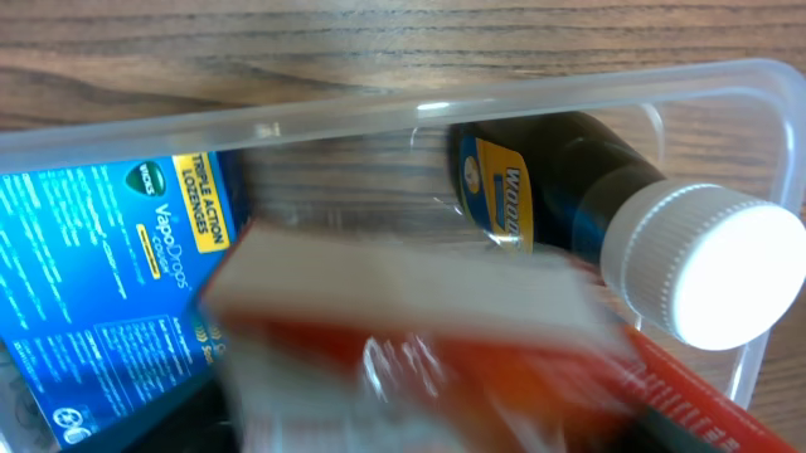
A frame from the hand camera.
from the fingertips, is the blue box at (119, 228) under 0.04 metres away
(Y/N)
N.
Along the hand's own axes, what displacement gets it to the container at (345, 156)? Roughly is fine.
Left: 0.02 metres, up: 0.02 metres, forward: 0.09 metres.
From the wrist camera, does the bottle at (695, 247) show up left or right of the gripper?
Right.
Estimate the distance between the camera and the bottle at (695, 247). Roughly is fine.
0.07 metres.
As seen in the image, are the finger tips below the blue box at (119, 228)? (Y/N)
Y.
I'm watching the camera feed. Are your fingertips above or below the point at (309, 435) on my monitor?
Above.
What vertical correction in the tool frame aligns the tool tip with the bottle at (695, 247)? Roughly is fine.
Up: 0.04 metres.
